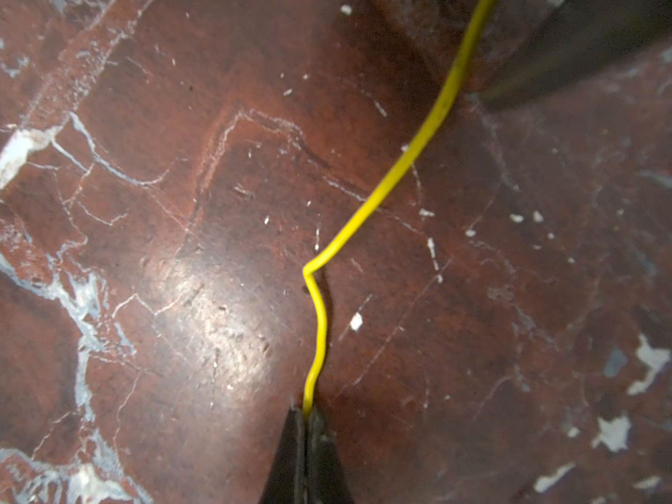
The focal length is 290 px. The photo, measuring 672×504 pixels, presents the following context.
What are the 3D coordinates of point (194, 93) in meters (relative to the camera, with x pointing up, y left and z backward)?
(0.053, 0.051, -0.097)

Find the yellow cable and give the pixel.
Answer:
(397, 172)

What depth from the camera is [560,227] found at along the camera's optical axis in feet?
0.325

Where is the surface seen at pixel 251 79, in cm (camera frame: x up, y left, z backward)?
(5.6, 3.0, -9.8)

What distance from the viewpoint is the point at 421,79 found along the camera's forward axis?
0.099 m

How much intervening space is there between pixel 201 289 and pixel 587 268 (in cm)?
12.4

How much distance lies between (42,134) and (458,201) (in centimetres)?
15.1

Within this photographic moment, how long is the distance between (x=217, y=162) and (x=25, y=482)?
0.443ft

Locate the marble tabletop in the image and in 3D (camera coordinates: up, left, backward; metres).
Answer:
(124, 219), at (0.011, 0.077, -0.097)

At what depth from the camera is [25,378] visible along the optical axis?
3.75 inches

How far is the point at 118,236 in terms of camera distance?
0.096m

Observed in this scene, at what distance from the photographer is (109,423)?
0.096 meters

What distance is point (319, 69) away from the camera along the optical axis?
98 mm

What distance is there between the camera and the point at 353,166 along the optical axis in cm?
9.8

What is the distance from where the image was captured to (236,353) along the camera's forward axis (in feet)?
0.318

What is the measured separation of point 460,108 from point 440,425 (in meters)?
0.096
